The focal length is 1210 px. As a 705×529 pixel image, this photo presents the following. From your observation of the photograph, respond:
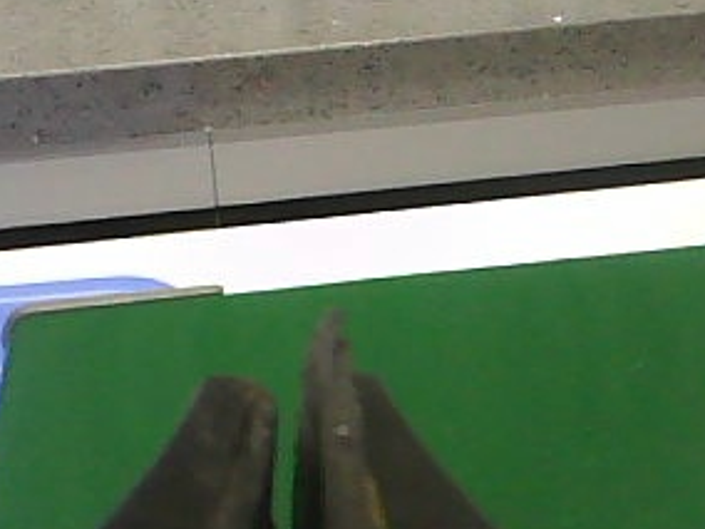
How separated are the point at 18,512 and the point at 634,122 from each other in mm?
391

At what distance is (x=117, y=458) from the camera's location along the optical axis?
1.216 ft

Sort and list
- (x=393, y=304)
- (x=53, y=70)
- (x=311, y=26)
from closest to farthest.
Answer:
(x=393, y=304) < (x=53, y=70) < (x=311, y=26)

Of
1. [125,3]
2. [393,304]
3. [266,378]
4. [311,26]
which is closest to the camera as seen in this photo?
[266,378]

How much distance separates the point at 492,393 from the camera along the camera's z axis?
0.387 meters

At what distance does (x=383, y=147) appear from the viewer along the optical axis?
24.31 inches

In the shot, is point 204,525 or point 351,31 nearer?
point 204,525

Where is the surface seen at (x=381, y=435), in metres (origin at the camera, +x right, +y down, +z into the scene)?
(0.002, 0.014, 0.101)

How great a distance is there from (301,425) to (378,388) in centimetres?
1.2

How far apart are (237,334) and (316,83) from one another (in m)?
0.207

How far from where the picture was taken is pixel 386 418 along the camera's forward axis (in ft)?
0.344

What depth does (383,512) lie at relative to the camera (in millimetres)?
88

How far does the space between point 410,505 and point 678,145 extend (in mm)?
576

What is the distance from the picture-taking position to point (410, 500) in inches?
3.59

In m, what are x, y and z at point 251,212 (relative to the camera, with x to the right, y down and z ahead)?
(-0.053, -0.027, 0.633)

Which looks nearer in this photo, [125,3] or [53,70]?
[53,70]

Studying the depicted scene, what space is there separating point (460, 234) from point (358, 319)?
0.644 ft

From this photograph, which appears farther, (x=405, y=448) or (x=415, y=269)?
(x=415, y=269)

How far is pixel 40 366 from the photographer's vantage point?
1.343ft

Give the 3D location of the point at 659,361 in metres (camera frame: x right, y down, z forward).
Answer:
(0.097, 0.030, 0.398)

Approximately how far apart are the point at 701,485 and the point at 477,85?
0.298m

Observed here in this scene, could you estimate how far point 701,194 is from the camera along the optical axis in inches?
24.87

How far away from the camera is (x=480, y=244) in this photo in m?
0.602
